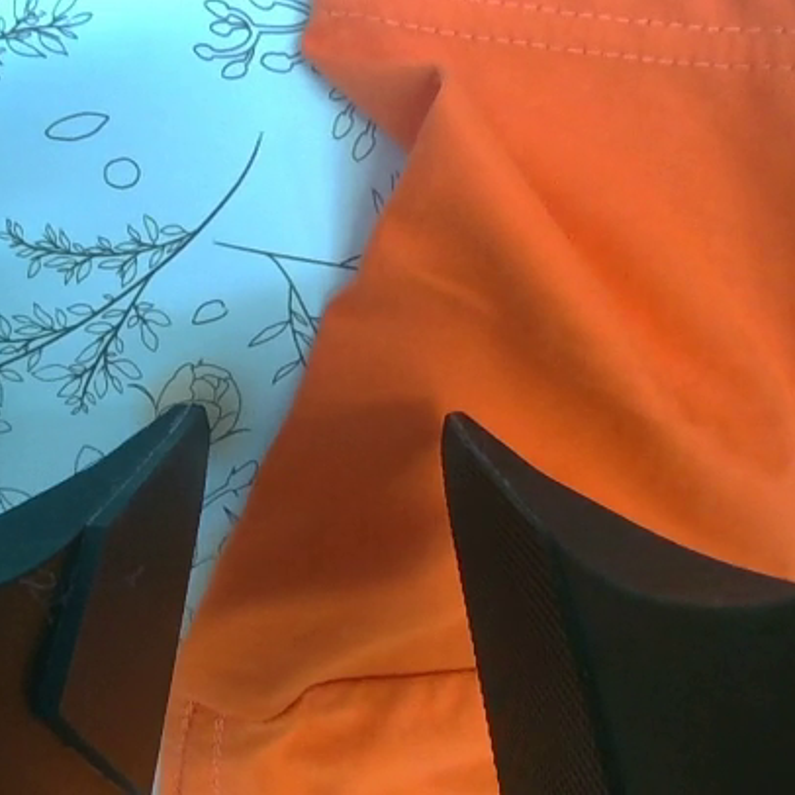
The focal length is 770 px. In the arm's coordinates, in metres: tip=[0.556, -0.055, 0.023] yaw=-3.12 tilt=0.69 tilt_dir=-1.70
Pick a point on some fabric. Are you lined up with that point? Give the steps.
Fabric: pixel (668, 251)
Going straight down, the gripper lands at: (316, 418)
Gap right in the picture ≈ 0.070 m
Gap up in the picture ≈ 0.033 m
Picture right, in the arm's axes = (cos(yaw), sin(yaw)) = (cos(-3.12), sin(-3.12)) = (-1.000, -0.022)
Picture up, in the arm's axes = (-sin(yaw), cos(yaw)) = (0.022, -1.000)
Move = gap right × picture right + gap up × picture up = 0.070 × (-1.000, -0.022) + 0.033 × (0.022, -1.000) = (-0.069, -0.035) m
Target = tip + move = (0.556, -0.055) + (-0.069, -0.035) = (0.487, -0.090) m
Distance to move = √((-0.069)² + (-0.035)²) = 0.077 m
Lined up (within 0.02 m)? 0.077 ≥ 0.02, so no
